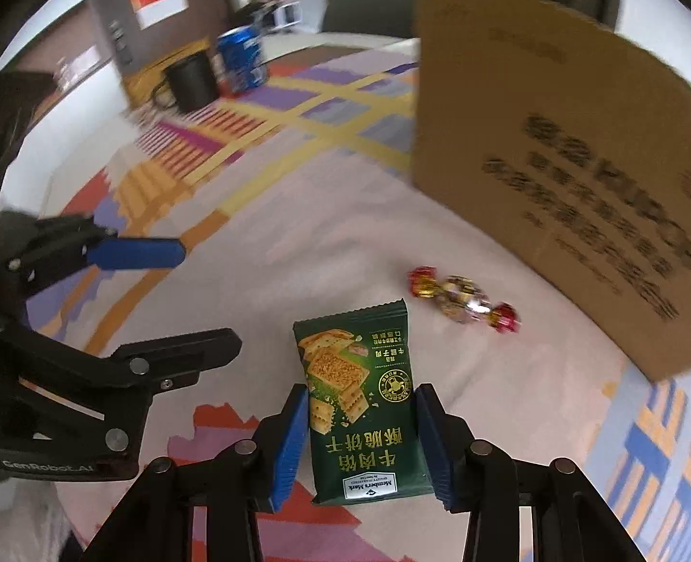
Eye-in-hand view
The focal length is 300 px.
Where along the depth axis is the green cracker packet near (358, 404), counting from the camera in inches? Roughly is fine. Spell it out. Four inches
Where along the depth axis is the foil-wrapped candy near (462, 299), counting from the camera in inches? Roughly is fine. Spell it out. Five inches
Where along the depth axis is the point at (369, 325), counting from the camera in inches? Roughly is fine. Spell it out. Five inches
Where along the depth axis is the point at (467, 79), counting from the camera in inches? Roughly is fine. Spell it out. Four inches
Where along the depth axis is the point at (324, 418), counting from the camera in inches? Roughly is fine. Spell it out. Four inches
